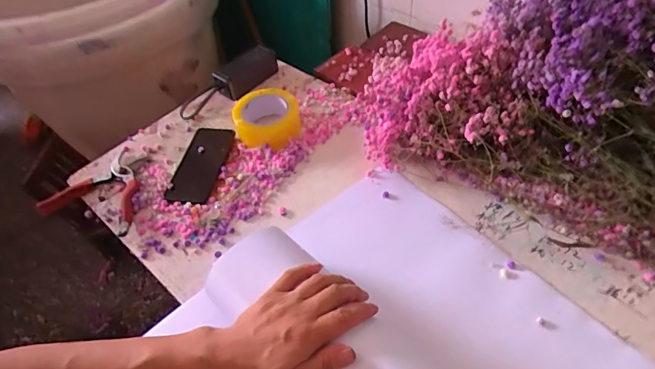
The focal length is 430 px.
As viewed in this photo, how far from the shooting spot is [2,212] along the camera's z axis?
1632mm

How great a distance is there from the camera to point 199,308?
58.4 cm

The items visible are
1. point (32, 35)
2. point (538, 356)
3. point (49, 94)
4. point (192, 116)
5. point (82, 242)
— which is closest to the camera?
point (538, 356)

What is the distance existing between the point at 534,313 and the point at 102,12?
3.547 ft

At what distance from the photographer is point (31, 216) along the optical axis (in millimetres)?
1572

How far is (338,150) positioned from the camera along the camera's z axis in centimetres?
75.2

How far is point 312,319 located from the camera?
1.372 ft

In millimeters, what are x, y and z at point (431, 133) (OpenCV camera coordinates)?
(161, -78, 662)

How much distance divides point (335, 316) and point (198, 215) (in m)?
0.328

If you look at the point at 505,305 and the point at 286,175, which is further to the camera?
the point at 286,175

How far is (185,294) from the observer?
590 millimetres

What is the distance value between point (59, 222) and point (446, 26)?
1.441 meters

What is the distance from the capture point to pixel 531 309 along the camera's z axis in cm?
52.7

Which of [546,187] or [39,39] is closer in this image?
[546,187]

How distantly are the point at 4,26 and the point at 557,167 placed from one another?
1159mm

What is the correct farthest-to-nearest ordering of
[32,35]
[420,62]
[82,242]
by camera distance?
[82,242] → [32,35] → [420,62]

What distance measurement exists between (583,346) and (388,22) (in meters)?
0.781

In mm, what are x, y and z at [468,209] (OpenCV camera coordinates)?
(211, 37, 642)

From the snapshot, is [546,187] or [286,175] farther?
[286,175]

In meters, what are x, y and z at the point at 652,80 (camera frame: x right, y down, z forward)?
(0.383, -0.123, 0.505)

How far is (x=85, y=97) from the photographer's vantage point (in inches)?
44.40

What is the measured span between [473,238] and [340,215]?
190 mm

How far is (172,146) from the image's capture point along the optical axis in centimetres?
80.0
